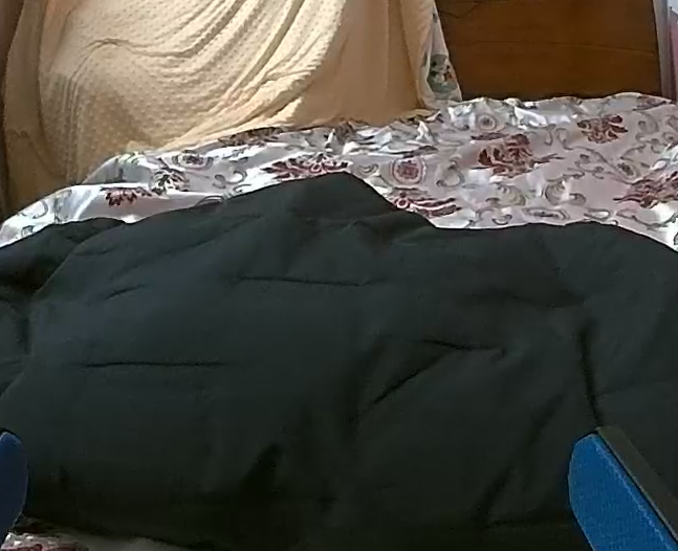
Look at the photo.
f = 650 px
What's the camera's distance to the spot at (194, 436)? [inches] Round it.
11
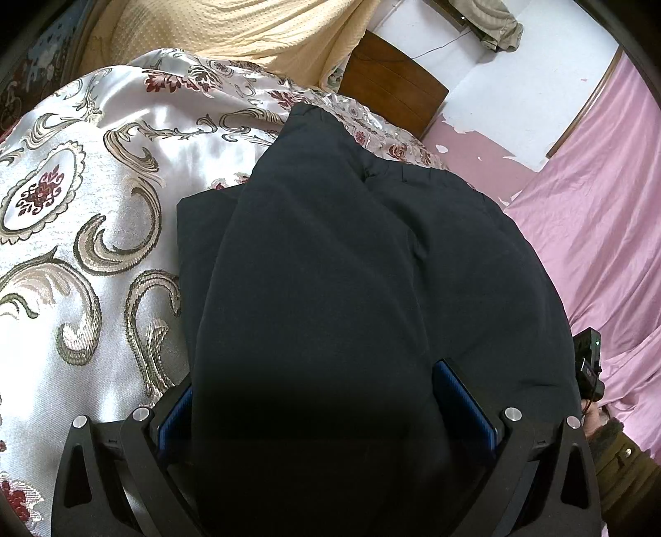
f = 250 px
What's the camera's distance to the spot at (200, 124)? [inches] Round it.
8
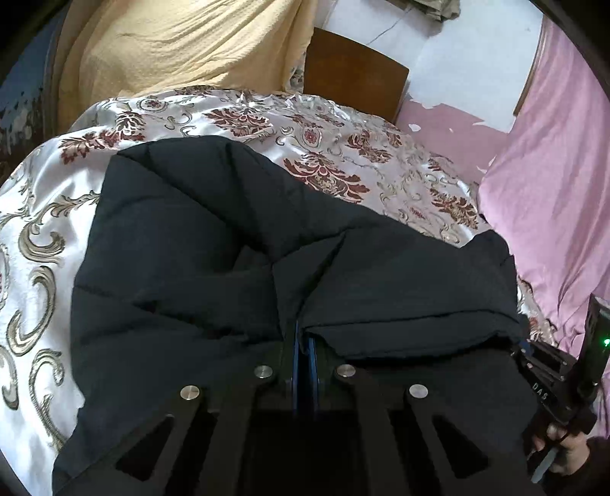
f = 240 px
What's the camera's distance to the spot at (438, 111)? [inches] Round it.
40
